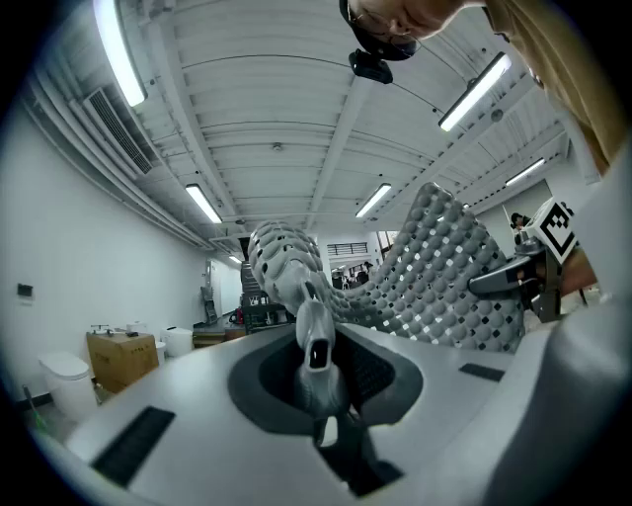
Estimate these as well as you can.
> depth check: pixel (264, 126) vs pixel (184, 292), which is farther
pixel (184, 292)
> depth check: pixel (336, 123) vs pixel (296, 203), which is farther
pixel (296, 203)
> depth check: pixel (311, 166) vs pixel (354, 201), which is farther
pixel (354, 201)
